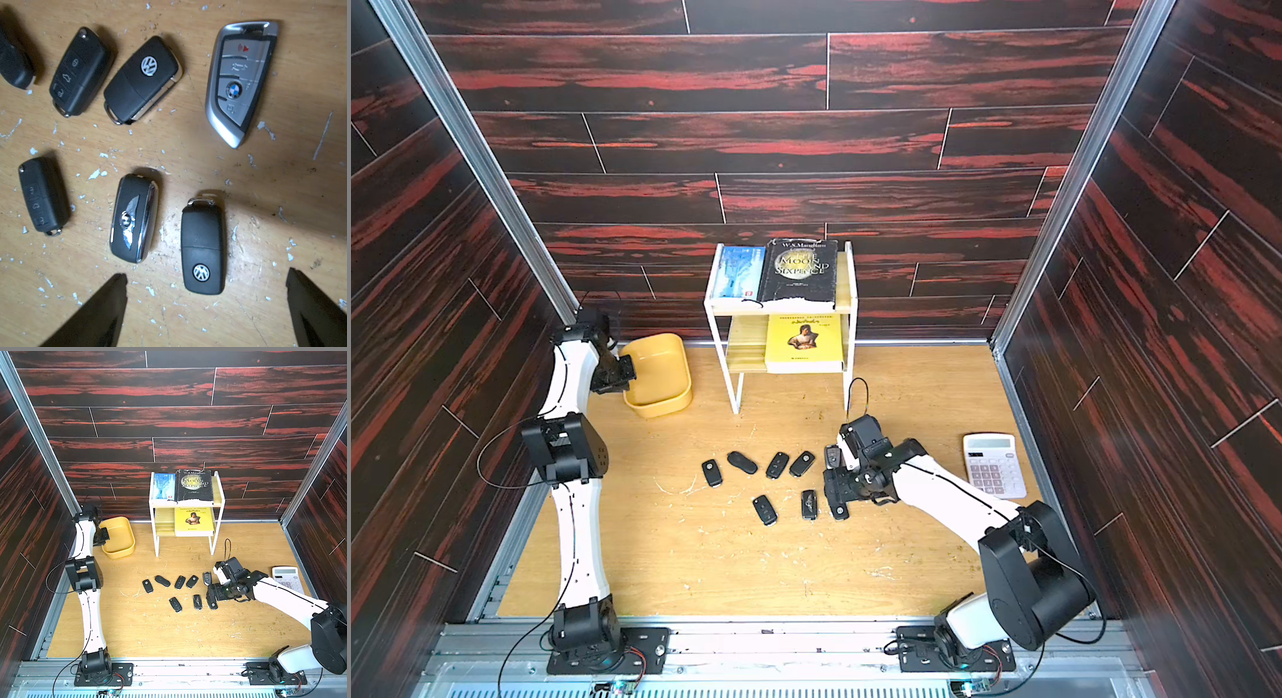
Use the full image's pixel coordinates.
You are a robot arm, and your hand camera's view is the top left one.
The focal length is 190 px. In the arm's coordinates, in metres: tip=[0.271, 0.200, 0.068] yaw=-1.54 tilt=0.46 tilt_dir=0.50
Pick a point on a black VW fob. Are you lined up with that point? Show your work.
Black VW fob: pixel (202, 249)
Spot straight below the gripper: (217, 244)
Offset right in the image ≈ -0.011 m
Offset up in the image ≈ -0.005 m
Image right, in the arm's axes = (cos(yaw), sin(yaw)) = (cos(-1.54), sin(-1.54)) = (0.031, -1.000)
Image up, in the arm's axes = (-sin(yaw), cos(yaw)) = (1.000, 0.031)
Move = offset right * image right + offset up * image up = -0.011 * (0.031, -1.000) + (-0.005) * (1.000, 0.031) = (-0.005, 0.011) m
Goal = tip + move = (0.271, 0.200) + (-0.005, 0.011) = (0.266, 0.211) m
Length of the move = sqrt((-0.005)^2 + 0.011^2) = 0.012 m
Lined up (within 0.02 m)? 0.012 < 0.02, so yes
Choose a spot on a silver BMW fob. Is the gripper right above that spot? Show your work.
Silver BMW fob: pixel (239, 81)
Spot straight below the gripper: (217, 244)
Offset right in the image ≈ 0.014 m
Offset up in the image ≈ 0.105 m
Image right, in the arm's axes = (cos(yaw), sin(yaw)) = (cos(-1.54), sin(-1.54)) = (0.031, -1.000)
Image up, in the arm's axes = (-sin(yaw), cos(yaw)) = (1.000, 0.031)
Move = offset right * image right + offset up * image up = 0.014 * (0.031, -1.000) + 0.105 * (1.000, 0.031) = (0.105, -0.011) m
Goal = tip + move = (0.271, 0.200) + (0.105, -0.011) = (0.376, 0.189) m
Length of the move = sqrt(0.105^2 + (-0.011)^2) = 0.106 m
Lined up (within 0.02 m)? 0.106 >= 0.02, so no
